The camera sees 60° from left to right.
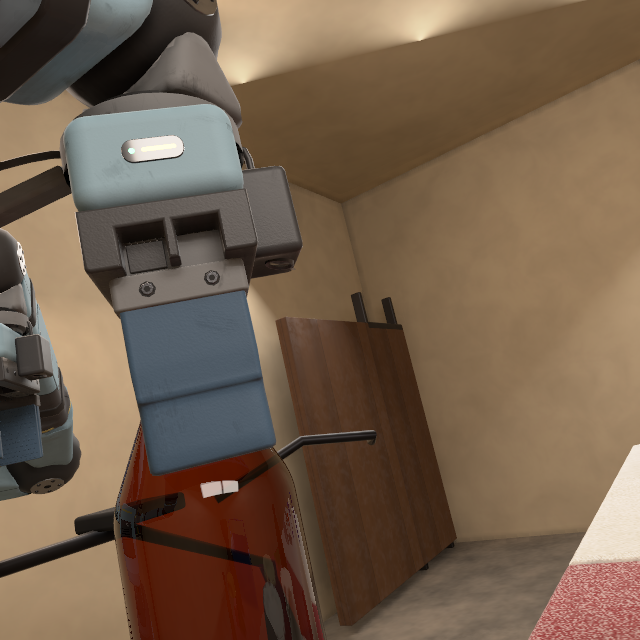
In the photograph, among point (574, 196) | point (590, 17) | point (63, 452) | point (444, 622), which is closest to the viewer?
point (63, 452)

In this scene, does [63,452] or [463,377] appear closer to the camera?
[63,452]

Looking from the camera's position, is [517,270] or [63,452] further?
[517,270]

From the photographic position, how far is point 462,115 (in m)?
3.941

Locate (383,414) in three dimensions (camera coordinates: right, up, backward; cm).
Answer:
(44.2, -65.8, -383.6)

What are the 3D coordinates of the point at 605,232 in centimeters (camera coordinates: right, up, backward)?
(197.1, 60.4, -380.5)

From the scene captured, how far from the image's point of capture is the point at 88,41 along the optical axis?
0.601ft

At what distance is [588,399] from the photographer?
382.2 cm

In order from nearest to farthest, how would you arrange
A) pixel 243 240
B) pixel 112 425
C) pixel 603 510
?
pixel 243 240
pixel 603 510
pixel 112 425

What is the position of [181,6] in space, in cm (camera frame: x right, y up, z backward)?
(-5.3, 11.9, -20.9)

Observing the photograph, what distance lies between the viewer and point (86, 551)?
86.29 inches

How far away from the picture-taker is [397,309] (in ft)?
15.278

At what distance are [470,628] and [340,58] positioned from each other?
300.7cm

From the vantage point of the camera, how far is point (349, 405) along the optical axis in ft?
11.505

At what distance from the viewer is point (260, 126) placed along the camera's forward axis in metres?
3.504

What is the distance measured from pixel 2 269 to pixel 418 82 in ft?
11.076

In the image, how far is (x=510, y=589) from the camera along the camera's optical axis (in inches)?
119.66

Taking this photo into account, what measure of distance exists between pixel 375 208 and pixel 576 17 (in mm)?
2076

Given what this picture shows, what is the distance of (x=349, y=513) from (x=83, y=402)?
63.61 inches

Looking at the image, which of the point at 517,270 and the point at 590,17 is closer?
the point at 590,17

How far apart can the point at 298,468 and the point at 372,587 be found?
79.2 centimetres

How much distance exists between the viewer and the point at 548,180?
4.026 m

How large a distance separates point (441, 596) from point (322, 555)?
0.727 meters
